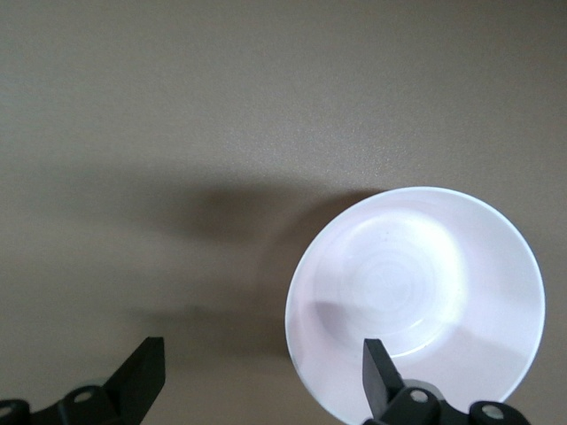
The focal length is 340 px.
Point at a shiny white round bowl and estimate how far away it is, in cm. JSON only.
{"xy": [420, 269], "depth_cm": 19.1}
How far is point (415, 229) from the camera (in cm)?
18.6
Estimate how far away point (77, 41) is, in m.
0.17
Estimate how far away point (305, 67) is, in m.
0.18
